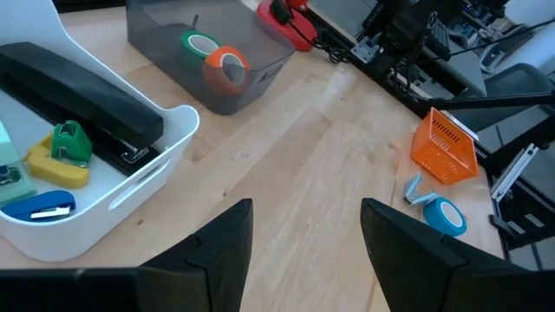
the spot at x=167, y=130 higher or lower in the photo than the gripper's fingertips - Higher.
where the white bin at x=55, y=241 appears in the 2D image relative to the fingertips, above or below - Below.
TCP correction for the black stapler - Left 19 cm, up 3 cm.
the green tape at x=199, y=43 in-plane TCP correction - Left 12 cm, up 7 cm.
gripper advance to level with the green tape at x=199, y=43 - 32 cm.
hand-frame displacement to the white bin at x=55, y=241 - Left 14 cm, down 4 cm, forward 4 cm.
